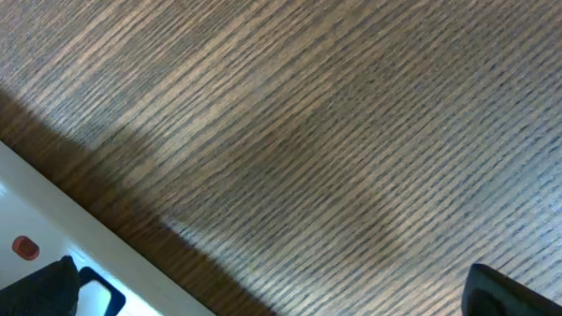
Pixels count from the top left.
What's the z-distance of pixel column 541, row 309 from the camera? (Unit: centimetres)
About 7.3 centimetres.
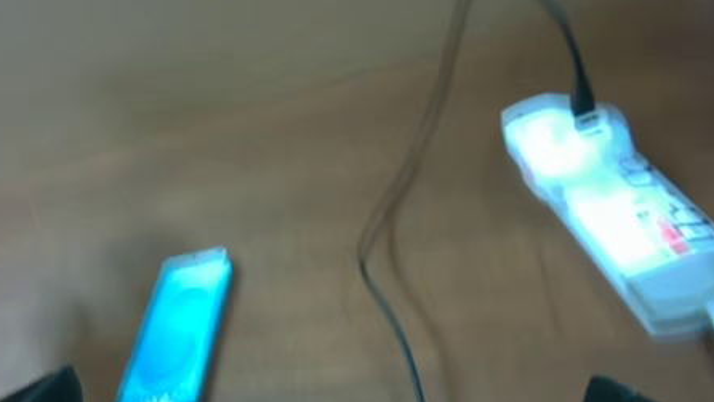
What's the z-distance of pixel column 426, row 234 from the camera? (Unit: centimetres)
About 41.3 centimetres.
